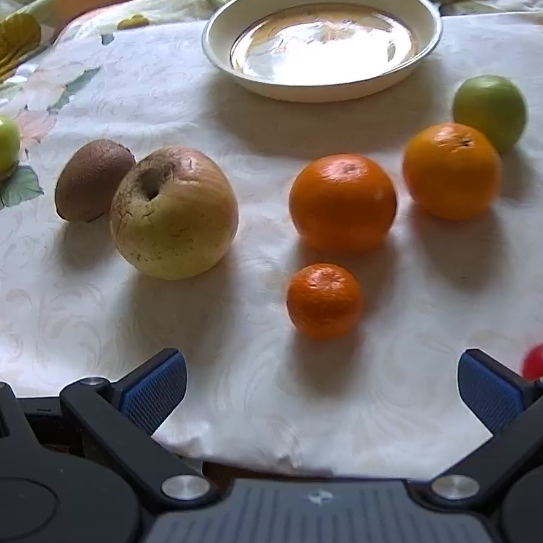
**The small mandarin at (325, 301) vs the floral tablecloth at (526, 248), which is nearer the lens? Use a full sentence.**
Of the two, the small mandarin at (325, 301) and the floral tablecloth at (526, 248), the one nearest the camera is the small mandarin.

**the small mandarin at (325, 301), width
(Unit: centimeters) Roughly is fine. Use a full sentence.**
For the small mandarin at (325, 301), the width is 4 cm.

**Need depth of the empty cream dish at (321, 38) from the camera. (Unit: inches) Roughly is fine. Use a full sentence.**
The z-distance from the camera to the empty cream dish at (321, 38) is 15 in.

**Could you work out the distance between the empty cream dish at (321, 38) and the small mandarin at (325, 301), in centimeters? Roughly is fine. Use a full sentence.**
Measured in 3D, the distance from the empty cream dish at (321, 38) to the small mandarin at (325, 301) is 27 cm.

